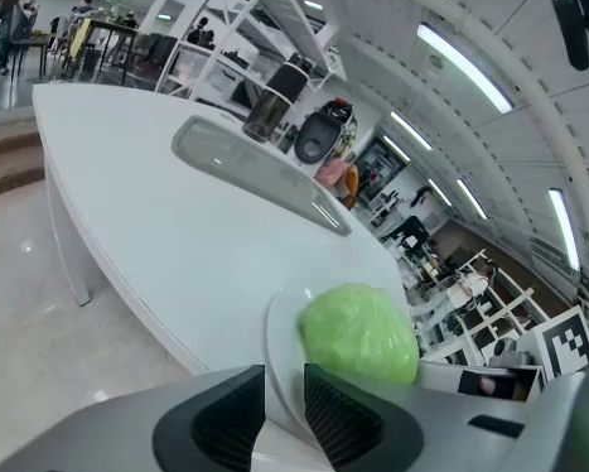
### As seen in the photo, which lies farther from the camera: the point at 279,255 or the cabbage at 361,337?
point at 279,255

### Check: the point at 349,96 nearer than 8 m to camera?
yep

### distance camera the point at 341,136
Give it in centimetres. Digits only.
158.2

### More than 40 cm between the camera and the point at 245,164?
nope

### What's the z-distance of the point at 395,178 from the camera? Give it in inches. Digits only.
190.2

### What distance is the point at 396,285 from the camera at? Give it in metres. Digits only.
0.409

